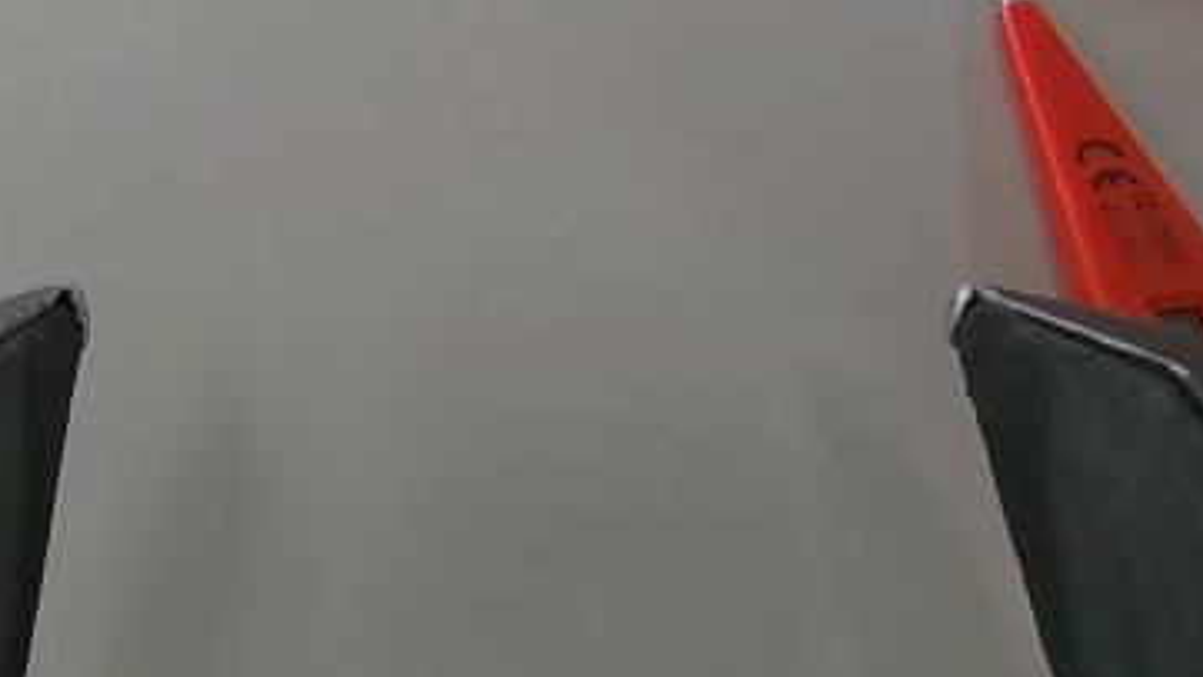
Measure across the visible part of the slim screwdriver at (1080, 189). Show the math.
True size ≈ 1.4 cm
Endpoints: (1043, 217), (1142, 144)
Apparent size = √((1142 − 1043)² + (217 − 144)²) = 123 px
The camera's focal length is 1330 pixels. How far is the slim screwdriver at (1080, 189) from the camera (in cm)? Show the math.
Depth = focal length × true size ÷ apparent size = 1330 × 1.4 ÷ 123 = 15.1 cm
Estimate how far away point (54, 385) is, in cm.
9.9
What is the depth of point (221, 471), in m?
0.14
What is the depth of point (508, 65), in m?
0.17
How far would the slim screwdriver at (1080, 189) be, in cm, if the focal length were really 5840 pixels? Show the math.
Depth = focal length × true size ÷ apparent size = 5840 × 1.4 ÷ 123 = 66.5 cm
